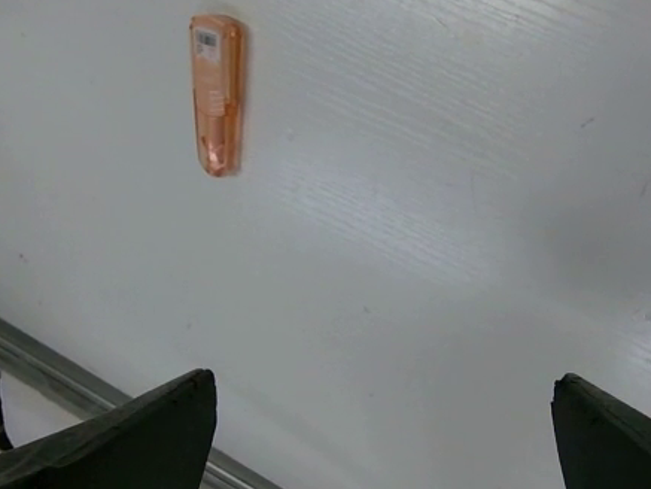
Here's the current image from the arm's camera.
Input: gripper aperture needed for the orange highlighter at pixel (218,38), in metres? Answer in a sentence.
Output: The width of the orange highlighter at pixel (218,38) is 0.026m.
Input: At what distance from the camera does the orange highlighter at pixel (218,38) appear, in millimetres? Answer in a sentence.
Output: From where the picture was taken, the orange highlighter at pixel (218,38) is about 293mm away.
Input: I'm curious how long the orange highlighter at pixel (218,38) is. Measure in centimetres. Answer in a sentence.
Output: Measured along its longest side, the orange highlighter at pixel (218,38) is about 8.4cm.
